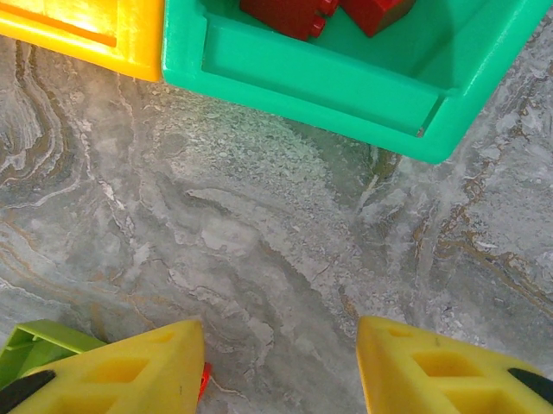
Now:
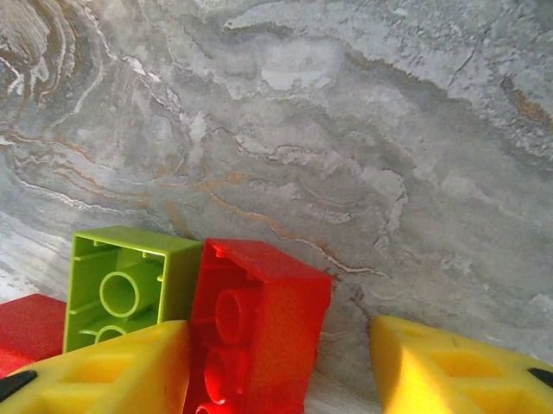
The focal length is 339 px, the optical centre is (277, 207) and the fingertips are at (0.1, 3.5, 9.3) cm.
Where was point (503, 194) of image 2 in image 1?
[327, 356]
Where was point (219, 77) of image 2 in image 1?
[171, 223]
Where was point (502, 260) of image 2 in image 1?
[319, 400]
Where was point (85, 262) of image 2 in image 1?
[12, 352]
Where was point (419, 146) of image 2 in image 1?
[288, 313]
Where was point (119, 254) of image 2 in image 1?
[37, 346]
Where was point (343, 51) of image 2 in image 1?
[258, 238]
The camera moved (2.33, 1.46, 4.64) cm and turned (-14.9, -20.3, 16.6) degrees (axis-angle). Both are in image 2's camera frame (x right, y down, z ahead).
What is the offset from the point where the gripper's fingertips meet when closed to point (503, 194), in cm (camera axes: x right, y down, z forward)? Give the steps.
Same point in image 1: (327, 356)
Lens distortion: small
With the camera's turn undone = (327, 356) rotated by (14.9, 20.3, -16.6) degrees = (485, 234)
Parallax in y = 234 - 194 = 40 px
Pixels from centre = 234 - 207 = 27 px
Depth = (focal length * move down - pixels from centre * move ahead) / parallax = (339 * 1.46 - 27 * 4.64) / 40 = (494.94 - 125.28) / 40 = 369.66 / 40 = 9.2 cm
Right of the camera = (x - centre x) * depth / focal length = (503 - 277) * 9.2 / 339 = 6.1 cm
Down from the camera = (y - centre y) * depth / focal length = (194 - 207) * 9.2 / 339 = -0.4 cm
Offset = (right, down, depth) - fingertips = (6.1, -0.4, 9.2) - (0.1, 3.5, 9.3) = (6.0, -3.9, -0.1) cm
Between the fingers? no
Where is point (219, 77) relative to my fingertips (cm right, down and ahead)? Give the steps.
Same point in image 1: (171, 223)
Lens distortion: small
With the camera's turn undone = (171, 223) rotated by (14.9, 20.3, -16.6) degrees = (289, 147)
Parallax in x = 289 - 219 = 70 px
Pixels from centre = 289 - 277 = 12 px
Depth = (focal length * move right - pixels from centre * move ahead) / parallax = (339 * 2.33 - 12 * 4.64) / 70 = (789.87 - 55.68) / 70 = 734.19 / 70 = 10.5 cm
Right of the camera = (x - centre x) * depth / focal length = (219 - 277) * 10.5 / 339 = -1.8 cm
Down from the camera = (y - centre y) * depth / focal length = (77 - 207) * 10.5 / 339 = -4.0 cm
Offset = (right, down, depth) - fingertips = (-1.8, -4.0, 10.5) - (0.1, 3.5, 9.3) = (-1.9, -7.5, 1.2) cm
Between the fingers? no
